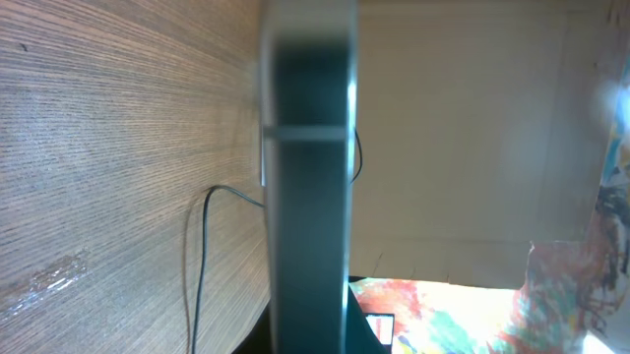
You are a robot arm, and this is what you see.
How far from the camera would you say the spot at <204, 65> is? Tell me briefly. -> The depth of the spot at <204, 65> is 31.4 centimeters.
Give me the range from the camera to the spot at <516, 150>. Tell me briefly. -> The spot at <516, 150> lies at roughly 81.8 centimeters from the camera.
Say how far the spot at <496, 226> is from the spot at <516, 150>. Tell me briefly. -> Measured point to point, the spot at <496, 226> and the spot at <516, 150> are 20.8 centimeters apart.
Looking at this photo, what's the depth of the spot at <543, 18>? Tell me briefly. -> Along the camera's viewing axis, the spot at <543, 18> is 76.0 centimeters out.
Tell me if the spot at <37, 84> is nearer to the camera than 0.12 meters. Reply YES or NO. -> NO
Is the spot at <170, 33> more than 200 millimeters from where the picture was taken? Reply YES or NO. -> YES
